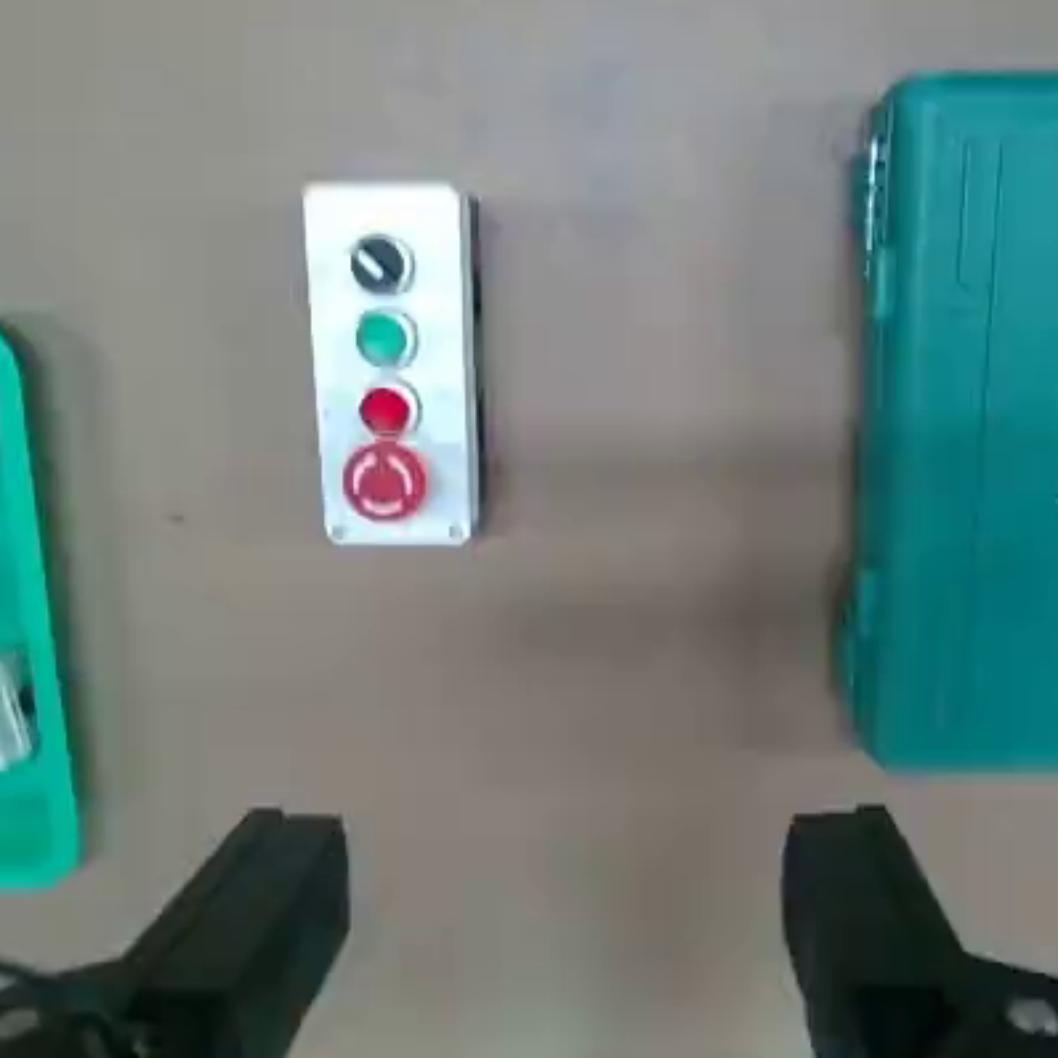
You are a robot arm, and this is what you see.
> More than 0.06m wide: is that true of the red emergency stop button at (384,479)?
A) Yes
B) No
B)
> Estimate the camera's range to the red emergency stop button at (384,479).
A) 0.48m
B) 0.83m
A)
